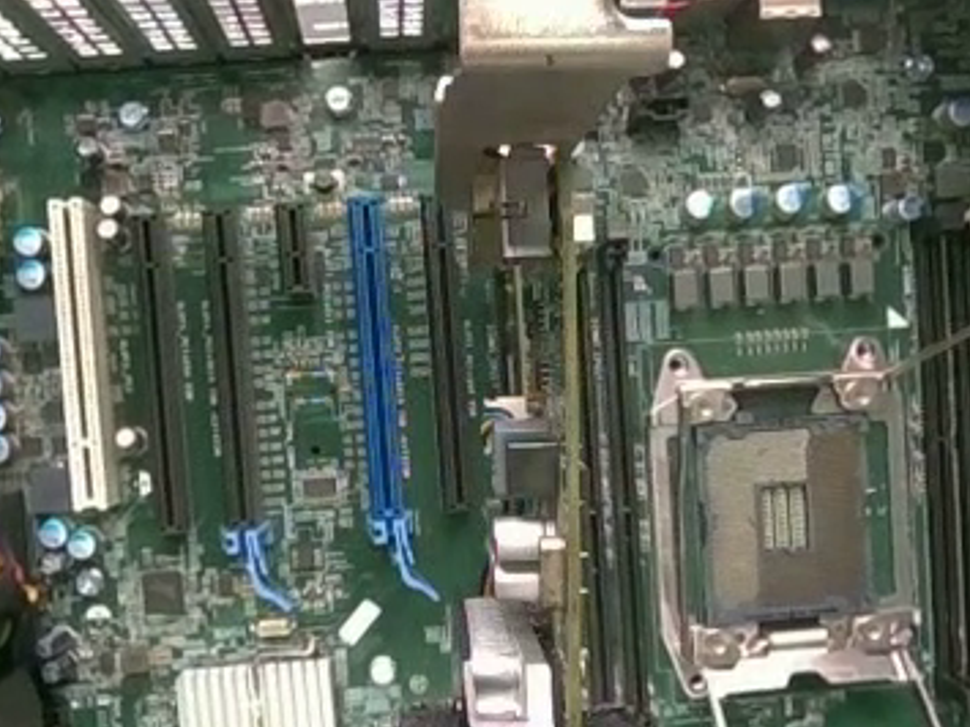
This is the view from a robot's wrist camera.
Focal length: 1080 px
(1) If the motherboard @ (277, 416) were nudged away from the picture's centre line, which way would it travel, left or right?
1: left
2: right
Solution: 1
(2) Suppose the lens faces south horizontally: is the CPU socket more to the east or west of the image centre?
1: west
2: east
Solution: 1
